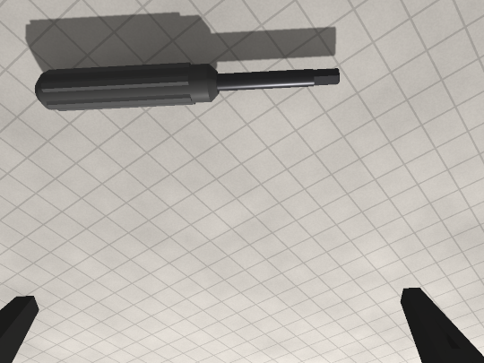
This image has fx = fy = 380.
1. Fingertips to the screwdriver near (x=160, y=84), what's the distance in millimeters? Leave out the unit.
82
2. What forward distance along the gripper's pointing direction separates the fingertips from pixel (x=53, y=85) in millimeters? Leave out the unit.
69
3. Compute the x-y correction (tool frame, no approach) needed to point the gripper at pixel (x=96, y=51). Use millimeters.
left: 54; up: 48
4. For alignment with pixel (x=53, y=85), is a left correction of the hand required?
Yes
